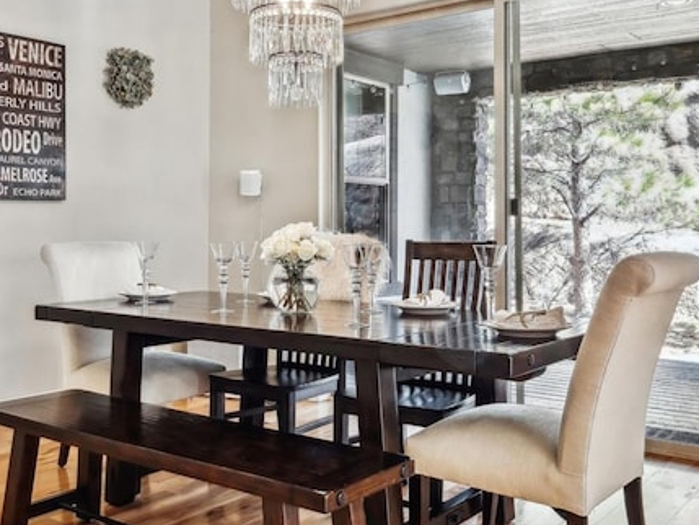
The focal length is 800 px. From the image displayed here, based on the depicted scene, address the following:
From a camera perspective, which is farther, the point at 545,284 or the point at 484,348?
the point at 545,284

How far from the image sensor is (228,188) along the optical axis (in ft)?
17.2

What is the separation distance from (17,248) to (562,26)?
3.02 m

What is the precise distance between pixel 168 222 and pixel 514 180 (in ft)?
7.18

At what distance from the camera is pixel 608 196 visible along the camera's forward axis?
3882mm

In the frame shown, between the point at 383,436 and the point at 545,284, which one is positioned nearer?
the point at 383,436

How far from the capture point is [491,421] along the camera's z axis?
2234 millimetres

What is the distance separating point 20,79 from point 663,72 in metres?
3.20

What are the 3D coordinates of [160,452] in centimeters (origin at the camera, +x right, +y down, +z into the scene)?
(-50, 50, 213)

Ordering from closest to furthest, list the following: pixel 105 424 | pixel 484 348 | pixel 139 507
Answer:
pixel 484 348, pixel 105 424, pixel 139 507

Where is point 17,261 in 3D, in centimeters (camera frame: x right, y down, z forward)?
(-177, 0, 417)

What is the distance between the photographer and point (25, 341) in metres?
4.26

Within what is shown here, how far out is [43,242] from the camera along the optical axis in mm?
4283

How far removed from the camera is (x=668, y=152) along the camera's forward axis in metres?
3.70

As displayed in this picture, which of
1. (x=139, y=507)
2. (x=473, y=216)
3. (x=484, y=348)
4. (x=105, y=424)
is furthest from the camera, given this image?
(x=473, y=216)

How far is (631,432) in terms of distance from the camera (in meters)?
2.19

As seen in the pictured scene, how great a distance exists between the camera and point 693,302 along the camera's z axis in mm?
3678

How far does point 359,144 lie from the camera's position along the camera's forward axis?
15.7ft

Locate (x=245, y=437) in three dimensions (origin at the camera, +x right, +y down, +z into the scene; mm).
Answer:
(-296, 495, 2274)

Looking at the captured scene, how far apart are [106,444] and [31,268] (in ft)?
7.55

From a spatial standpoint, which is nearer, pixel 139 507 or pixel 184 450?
pixel 184 450

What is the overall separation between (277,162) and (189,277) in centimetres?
95

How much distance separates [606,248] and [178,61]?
2.88 meters
